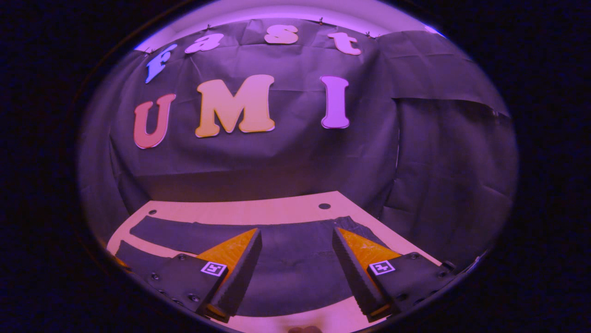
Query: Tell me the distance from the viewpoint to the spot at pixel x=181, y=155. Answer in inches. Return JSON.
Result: {"value_in": 20.9}
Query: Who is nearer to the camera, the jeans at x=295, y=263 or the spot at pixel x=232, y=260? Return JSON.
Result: {"value": "spot at pixel x=232, y=260"}
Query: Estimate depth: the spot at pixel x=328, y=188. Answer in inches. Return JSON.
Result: {"value_in": 31.5}
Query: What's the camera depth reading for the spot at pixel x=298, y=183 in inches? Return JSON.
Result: {"value_in": 29.0}
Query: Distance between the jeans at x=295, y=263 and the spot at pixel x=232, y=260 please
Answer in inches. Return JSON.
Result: {"value_in": 10.8}
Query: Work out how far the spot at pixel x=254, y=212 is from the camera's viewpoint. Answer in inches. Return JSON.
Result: {"value_in": 22.9}
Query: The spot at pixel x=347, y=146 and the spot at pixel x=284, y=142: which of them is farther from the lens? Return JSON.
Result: {"value": "spot at pixel x=347, y=146"}
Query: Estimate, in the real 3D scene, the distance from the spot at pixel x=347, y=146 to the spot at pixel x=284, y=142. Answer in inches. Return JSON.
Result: {"value_in": 13.3}
